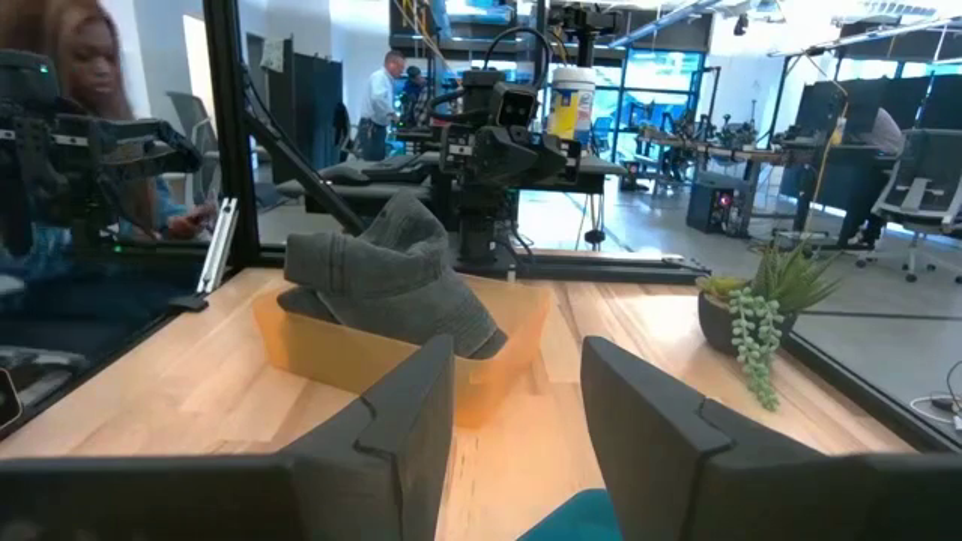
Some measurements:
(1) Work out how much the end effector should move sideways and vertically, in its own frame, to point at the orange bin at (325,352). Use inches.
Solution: left by 5.9 inches, then down by 6.6 inches
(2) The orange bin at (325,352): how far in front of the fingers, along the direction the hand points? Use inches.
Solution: roughly 11.6 inches
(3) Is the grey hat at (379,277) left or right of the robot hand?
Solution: left
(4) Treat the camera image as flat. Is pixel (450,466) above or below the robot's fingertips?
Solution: below
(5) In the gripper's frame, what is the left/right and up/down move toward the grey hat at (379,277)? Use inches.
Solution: left by 3.7 inches, then down by 3.7 inches
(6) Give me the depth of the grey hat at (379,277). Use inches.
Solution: roughly 16.3 inches
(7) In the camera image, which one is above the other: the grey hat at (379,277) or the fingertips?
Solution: the grey hat at (379,277)
